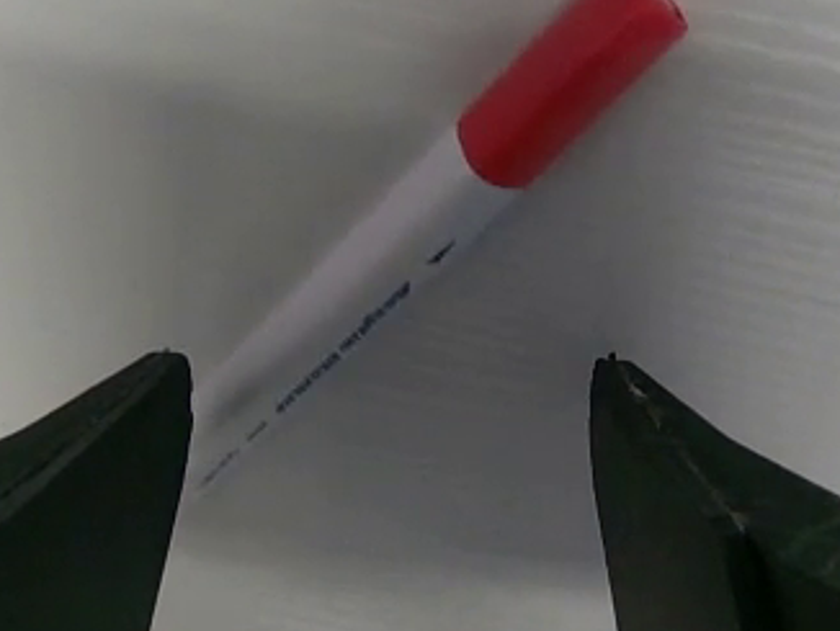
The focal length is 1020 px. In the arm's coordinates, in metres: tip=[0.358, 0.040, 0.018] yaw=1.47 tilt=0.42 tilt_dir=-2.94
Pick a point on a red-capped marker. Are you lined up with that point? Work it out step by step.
Red-capped marker: pixel (622, 24)
Spot straight below the gripper: (394, 349)
Error right in the picture ≈ 0.029 m
Error up in the picture ≈ 0.054 m
Picture right, in the arm's axes = (cos(yaw), sin(yaw)) = (cos(1.47), sin(1.47)) = (0.101, 0.995)
Picture up, in the arm's axes = (-sin(yaw), cos(yaw)) = (-0.995, 0.101)
Move = error right * picture right + error up * picture up = 0.029 * (0.101, 0.995) + 0.054 * (-0.995, 0.101) = (-0.051, 0.034) m
New position = tip + move = (0.358, 0.040) + (-0.051, 0.034) = (0.307, 0.074) m
Distance to move = sqrt((-0.051)^2 + 0.034^2) = 0.061 m
Lined up (within 0.02 m)? 0.061 >= 0.02, so no
